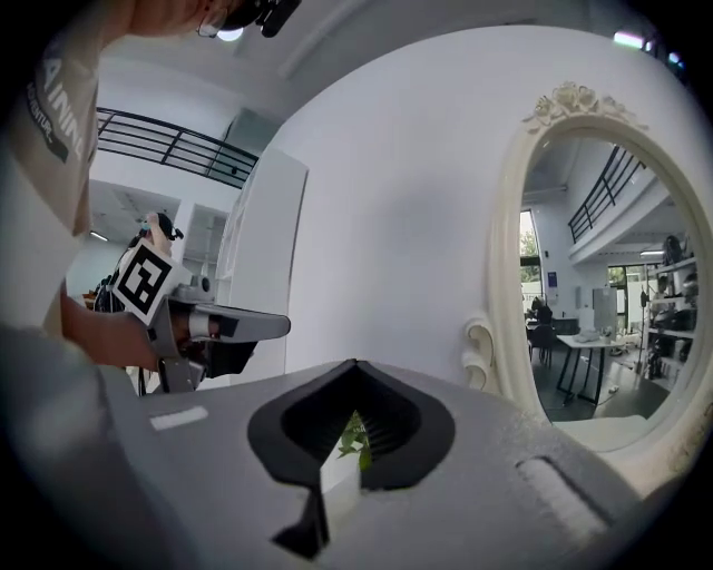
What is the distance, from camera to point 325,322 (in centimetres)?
51.7

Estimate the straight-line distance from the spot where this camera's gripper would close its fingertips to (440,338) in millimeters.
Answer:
257

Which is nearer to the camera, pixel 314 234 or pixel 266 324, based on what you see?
pixel 266 324

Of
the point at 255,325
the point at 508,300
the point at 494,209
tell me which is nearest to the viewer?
the point at 255,325

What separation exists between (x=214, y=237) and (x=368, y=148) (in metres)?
3.353

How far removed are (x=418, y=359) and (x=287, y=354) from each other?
566 mm

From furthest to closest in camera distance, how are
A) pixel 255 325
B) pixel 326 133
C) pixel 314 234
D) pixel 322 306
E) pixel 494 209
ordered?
pixel 326 133, pixel 314 234, pixel 322 306, pixel 494 209, pixel 255 325

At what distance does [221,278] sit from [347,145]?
1.080 meters

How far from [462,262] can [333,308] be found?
0.366 metres

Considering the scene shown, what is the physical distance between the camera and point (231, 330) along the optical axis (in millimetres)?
140

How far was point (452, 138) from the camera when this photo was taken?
0.310m

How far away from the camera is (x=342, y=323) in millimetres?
468

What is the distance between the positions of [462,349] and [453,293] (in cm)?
10.4

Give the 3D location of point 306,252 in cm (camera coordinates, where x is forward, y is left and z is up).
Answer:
(65.3, 20.2, 10.3)

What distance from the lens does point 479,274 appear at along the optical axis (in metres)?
0.264

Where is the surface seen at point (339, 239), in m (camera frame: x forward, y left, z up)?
(0.529, 0.058, 0.122)

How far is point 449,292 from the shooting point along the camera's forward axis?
0.972 ft

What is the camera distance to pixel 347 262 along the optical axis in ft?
1.612

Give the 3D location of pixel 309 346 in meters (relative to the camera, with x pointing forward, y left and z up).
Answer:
(0.559, 0.171, -0.244)

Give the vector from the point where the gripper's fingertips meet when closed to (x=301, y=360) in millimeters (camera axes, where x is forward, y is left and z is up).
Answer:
(477, 205, -259)

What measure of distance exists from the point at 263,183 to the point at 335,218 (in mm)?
394

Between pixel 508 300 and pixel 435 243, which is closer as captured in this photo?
pixel 508 300

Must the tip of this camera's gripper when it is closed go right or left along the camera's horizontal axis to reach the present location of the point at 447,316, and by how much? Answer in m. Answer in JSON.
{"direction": "right", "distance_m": 0.176}

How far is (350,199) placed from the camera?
0.524m

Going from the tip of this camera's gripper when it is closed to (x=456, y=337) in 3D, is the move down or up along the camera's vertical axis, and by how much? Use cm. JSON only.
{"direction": "down", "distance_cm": 5.7}

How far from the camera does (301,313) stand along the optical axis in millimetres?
620

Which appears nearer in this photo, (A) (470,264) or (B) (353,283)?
(A) (470,264)
